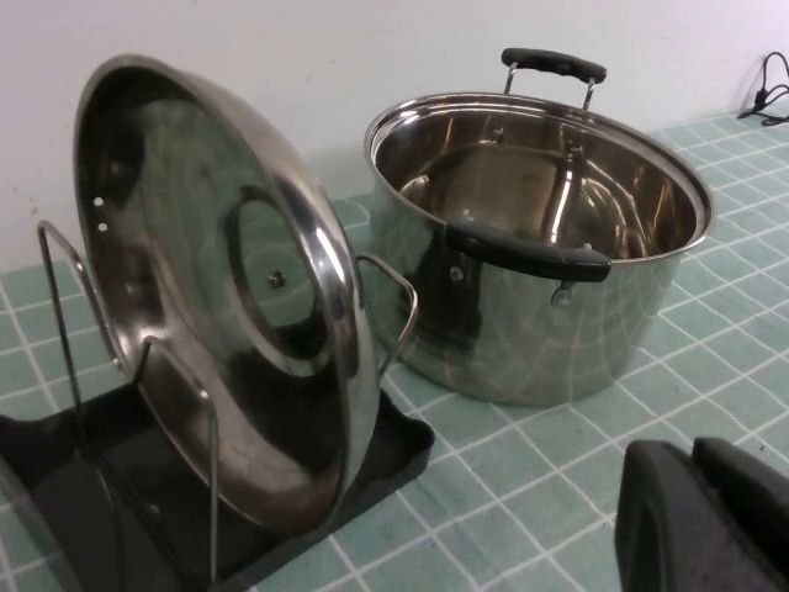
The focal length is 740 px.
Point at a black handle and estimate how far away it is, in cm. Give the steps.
Position in the image: (555, 62)
Endpoints: (503, 53), (606, 75)
Size in pixels = sqrt((606 - 503)^2 + (75 - 53)^2) = 105 px
Actual size ≈ 7.3 cm
Distance = focal length * actual size / size in pixels = 740 * 7.3 / 105 = 51.4 cm
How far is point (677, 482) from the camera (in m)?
0.095
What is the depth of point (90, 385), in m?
0.507
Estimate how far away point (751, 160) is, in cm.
88.5
